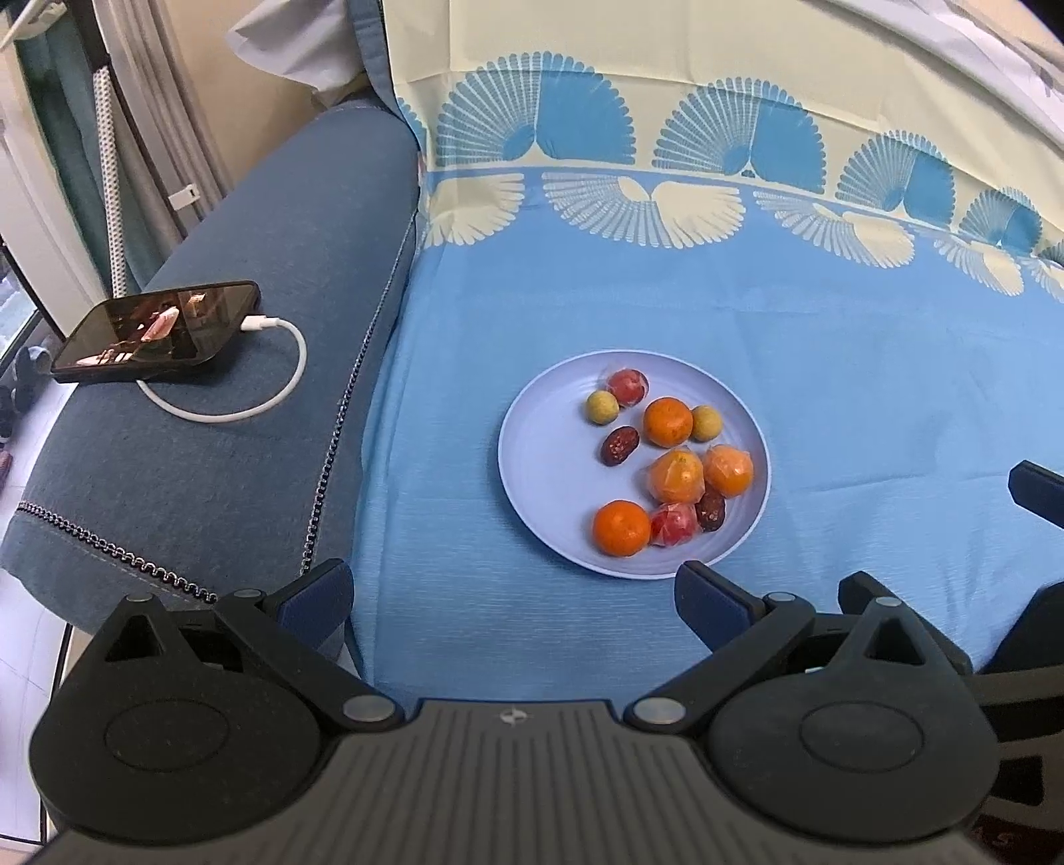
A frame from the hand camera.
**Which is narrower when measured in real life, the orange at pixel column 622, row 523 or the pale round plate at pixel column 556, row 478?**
The orange.

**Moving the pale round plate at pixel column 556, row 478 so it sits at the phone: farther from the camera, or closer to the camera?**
Closer.

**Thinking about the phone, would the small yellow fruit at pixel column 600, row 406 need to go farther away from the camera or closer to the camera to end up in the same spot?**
Closer.

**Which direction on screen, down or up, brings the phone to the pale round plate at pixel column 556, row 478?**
Down.

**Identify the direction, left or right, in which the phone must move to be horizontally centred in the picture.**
Right.

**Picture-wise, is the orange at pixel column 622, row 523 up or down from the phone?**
Down.

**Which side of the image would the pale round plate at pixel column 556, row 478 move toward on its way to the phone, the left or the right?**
Left.

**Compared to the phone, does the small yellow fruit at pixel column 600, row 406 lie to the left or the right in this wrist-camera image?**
Right.

